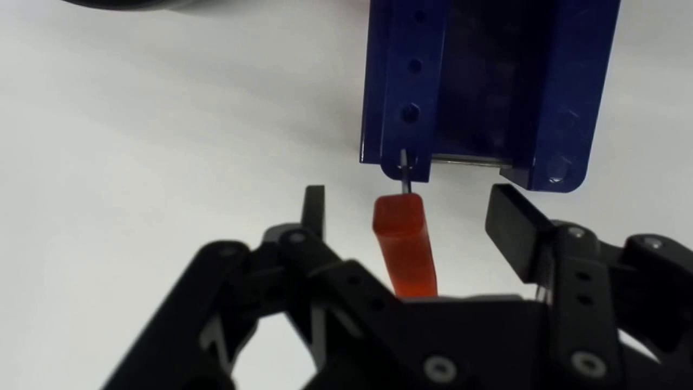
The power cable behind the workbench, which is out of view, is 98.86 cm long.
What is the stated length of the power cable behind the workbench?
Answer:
98.86 cm
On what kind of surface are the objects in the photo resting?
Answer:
The objects are resting on a plain, white surface.
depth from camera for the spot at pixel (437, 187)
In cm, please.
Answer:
26.6 centimeters
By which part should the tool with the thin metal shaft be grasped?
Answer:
By its thick handle
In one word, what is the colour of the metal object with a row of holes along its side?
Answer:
Blue
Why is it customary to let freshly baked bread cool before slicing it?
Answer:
Cooling allows the crumb to set, so that the bread slices cleanly without becoming gummy.
